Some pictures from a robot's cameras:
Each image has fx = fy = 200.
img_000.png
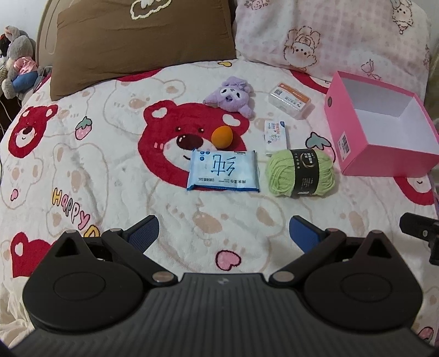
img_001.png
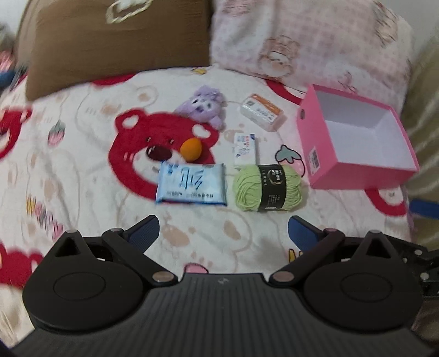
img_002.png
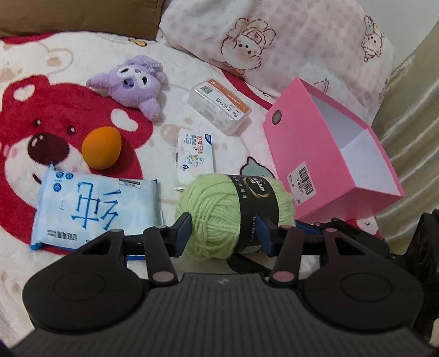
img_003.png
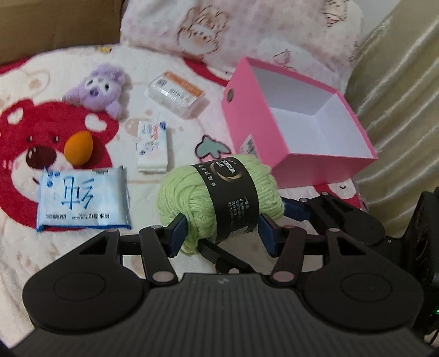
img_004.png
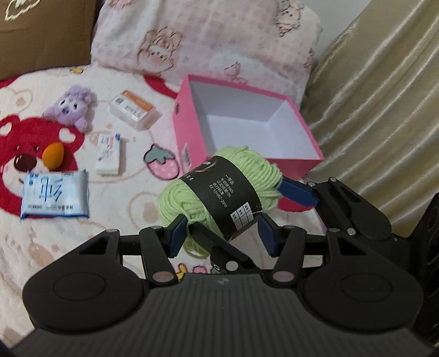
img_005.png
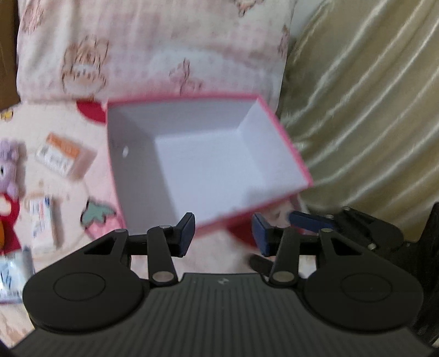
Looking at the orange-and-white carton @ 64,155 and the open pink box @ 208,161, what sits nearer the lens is the orange-and-white carton.
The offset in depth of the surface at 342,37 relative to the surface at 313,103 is -18.6 cm.
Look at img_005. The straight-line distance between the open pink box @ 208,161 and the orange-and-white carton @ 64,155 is 26.8 cm.
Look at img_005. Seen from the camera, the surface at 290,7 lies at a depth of 34.3 cm.
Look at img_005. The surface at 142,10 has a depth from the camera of 27.0 cm.
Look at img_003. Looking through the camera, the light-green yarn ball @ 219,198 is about 14.8 cm away.
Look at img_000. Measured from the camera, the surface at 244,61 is 52.7 cm away.
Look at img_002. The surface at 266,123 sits 35.5 cm from the camera.
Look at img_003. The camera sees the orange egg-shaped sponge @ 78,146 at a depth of 21.2 cm.
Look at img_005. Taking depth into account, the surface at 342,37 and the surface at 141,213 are 76.1 cm apart.
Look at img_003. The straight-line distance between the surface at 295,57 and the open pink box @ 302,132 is 18.7 cm.
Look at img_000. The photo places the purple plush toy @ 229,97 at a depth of 42.6 cm.
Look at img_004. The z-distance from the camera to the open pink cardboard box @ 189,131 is 34.0 cm.
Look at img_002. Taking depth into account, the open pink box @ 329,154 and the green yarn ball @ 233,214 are 15.4 cm apart.
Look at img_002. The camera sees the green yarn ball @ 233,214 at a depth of 14.5 cm.
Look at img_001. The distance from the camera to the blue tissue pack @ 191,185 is 35.7 cm.
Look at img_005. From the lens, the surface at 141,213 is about 29.9 cm away.
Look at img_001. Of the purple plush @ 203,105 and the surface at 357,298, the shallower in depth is the surface at 357,298.
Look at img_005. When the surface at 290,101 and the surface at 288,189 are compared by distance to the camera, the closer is the surface at 288,189.
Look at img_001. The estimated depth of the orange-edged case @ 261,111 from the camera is 43.9 cm.
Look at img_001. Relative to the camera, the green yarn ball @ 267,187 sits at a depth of 31.4 cm.
